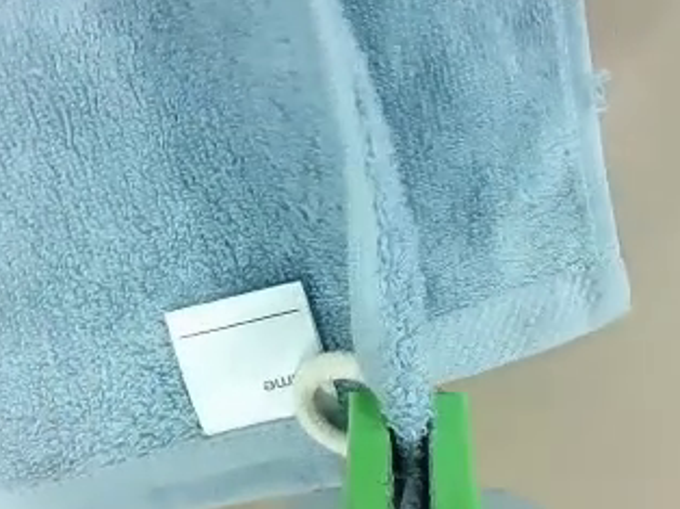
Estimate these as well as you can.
Prompt: narrower than 20 mm, the white tag? Answer yes or no.
Response: No.

Prompt: Farther one, the towel located at 187,9 or the white tag?
Response: white tag

Prompt: Estimate the real-world distance between the white tag located at 243,345 and the towel located at 187,9. Measure in millimeters. Digits only.
Response: 80

